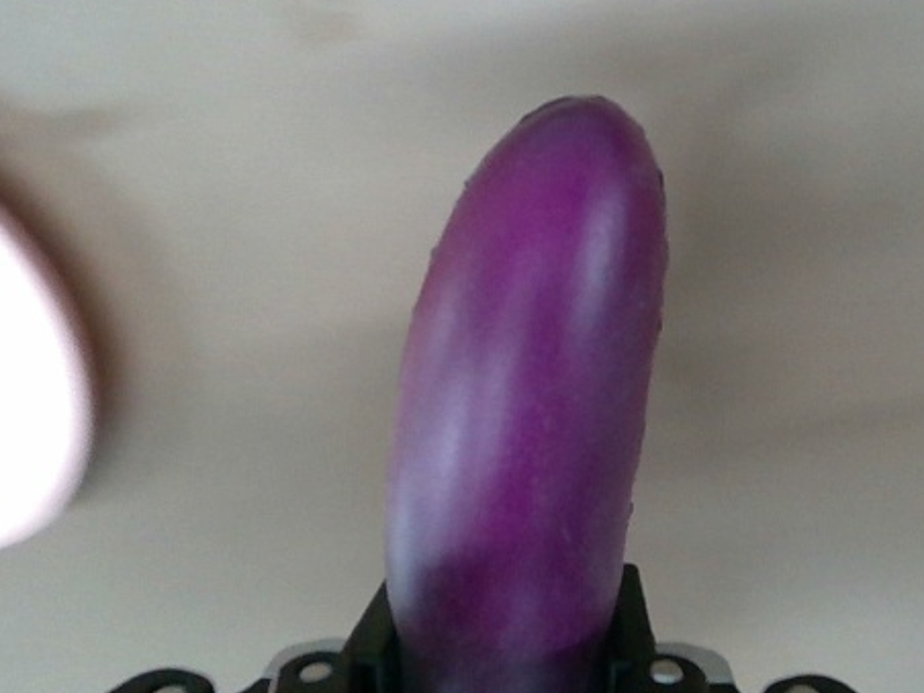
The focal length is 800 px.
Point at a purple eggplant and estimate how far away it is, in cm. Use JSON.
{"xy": [536, 324], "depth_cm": 10.8}
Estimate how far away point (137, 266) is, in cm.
29.6
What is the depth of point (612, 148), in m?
0.11
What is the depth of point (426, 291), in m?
0.12
